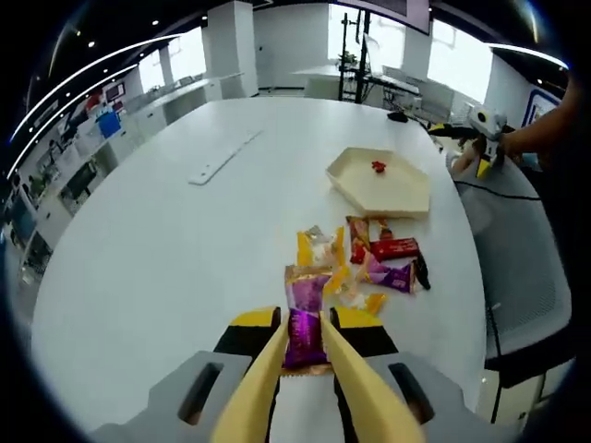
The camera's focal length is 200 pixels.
<question>Is the spot at (x=262, y=90) at a shallower depth than the spot at (x=435, y=100)?</question>
<answer>no</answer>
<question>Say the depth of the spot at (x=237, y=264). Answer in a sentence.</question>
<answer>The depth is 10.3 in.</answer>
<question>Compute the depth of the spot at (x=148, y=316) in camera coordinates. Tell me briefly.</question>
<answer>7.7 in.</answer>
<question>Ranking the spot at (x=328, y=242) and the spot at (x=179, y=229) by distance from the camera, which comes out farther? Tell me briefly.</question>
<answer>Looks like the spot at (x=179, y=229).</answer>
<question>At what distance from the camera does the spot at (x=295, y=89) appear? Tell me briefly.</question>
<answer>Around 155.8 in.</answer>
<question>Checking: how far is the spot at (x=295, y=89) from the spot at (x=148, y=316)? Tell me briefly.</question>
<answer>Close to 200.7 in.</answer>
<question>How far do you reckon the spot at (x=435, y=100) is from the spot at (x=262, y=90)? Answer in a sentence.</question>
<answer>It's about 156.8 in.</answer>
